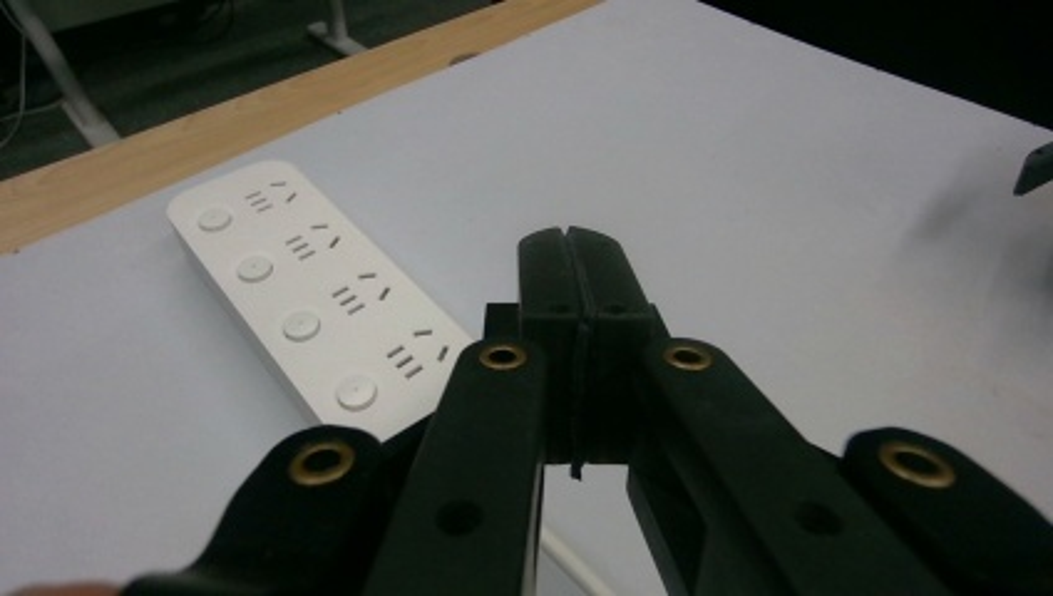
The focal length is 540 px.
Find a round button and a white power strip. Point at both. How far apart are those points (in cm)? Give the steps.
Round button: at (356, 391), depth: about 20.5 cm
White power strip: at (361, 341), depth: about 22.2 cm
Difference across the image: about 1.8 cm
Depth difference = 22.2 - 20.5 = 1.7 cm
Total distance = sqrt(difference across the image^2 + depth difference^2) = sqrt(1.8^2 + 1.7^2) = 2.5 cm
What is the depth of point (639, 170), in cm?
36.8
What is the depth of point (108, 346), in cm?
24.8
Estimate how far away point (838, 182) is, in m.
0.375
